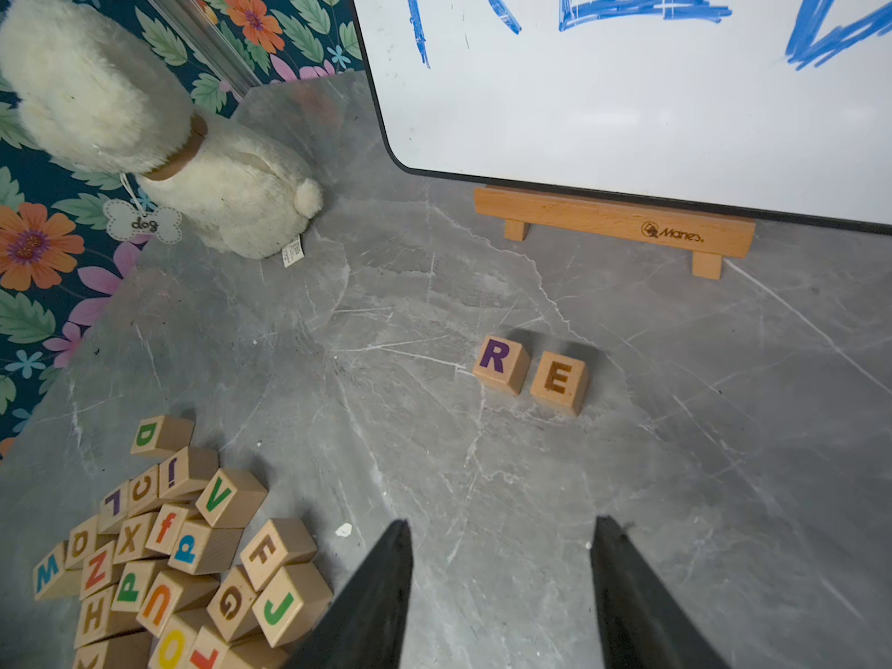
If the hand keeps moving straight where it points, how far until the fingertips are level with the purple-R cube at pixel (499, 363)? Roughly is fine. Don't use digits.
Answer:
Sixteen centimetres
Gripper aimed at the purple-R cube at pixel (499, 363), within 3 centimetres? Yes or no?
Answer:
No
